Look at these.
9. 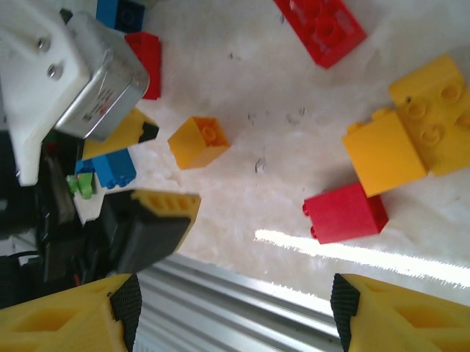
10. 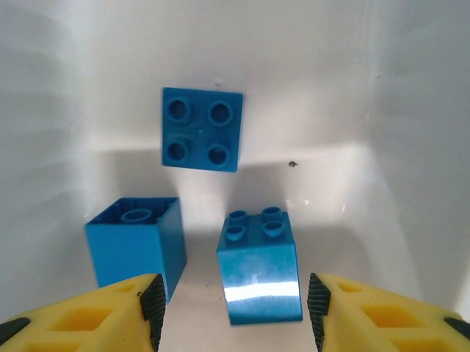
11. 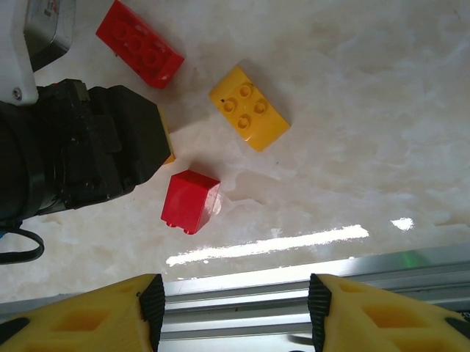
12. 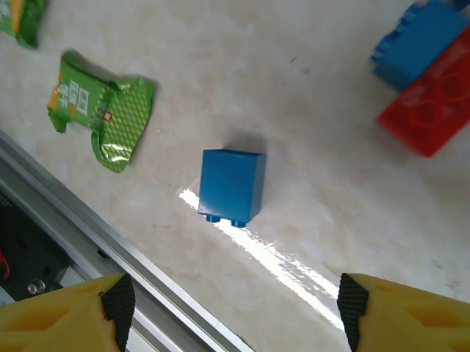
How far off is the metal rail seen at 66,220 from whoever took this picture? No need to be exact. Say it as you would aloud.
twenty-five centimetres

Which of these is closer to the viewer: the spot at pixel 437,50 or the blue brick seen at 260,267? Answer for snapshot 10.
the spot at pixel 437,50

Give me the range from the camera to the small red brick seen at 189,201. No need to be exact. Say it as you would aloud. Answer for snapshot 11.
twenty-two centimetres

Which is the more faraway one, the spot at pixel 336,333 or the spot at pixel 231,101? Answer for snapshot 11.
the spot at pixel 231,101

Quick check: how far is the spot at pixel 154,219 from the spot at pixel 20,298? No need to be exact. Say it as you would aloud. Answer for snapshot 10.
six centimetres

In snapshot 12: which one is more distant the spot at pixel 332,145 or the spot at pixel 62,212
the spot at pixel 62,212

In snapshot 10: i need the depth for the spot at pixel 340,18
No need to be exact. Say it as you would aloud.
twelve centimetres

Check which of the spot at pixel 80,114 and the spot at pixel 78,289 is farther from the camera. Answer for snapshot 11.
the spot at pixel 78,289

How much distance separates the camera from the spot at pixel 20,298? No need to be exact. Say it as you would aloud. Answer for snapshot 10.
eleven centimetres

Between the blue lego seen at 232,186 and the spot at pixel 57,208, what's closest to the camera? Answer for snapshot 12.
the blue lego seen at 232,186

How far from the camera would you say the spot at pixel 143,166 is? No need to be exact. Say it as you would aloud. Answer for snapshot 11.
seventeen centimetres

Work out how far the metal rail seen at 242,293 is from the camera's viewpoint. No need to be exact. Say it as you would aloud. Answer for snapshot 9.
twenty-eight centimetres

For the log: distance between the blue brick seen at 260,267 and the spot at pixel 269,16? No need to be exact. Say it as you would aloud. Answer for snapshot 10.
ten centimetres

